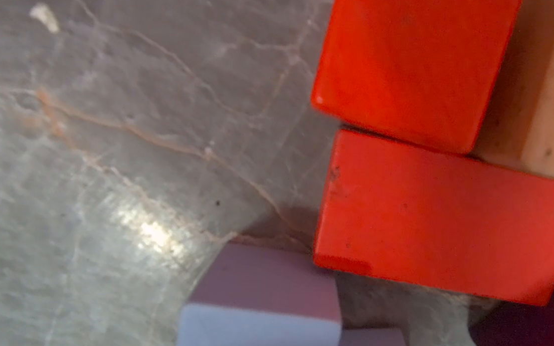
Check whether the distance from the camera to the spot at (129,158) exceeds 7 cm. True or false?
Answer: true
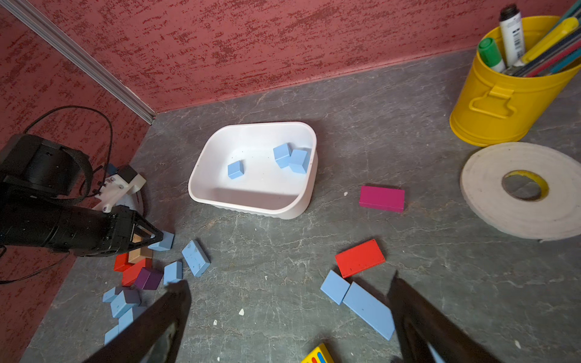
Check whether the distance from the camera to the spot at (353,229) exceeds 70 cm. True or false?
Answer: false
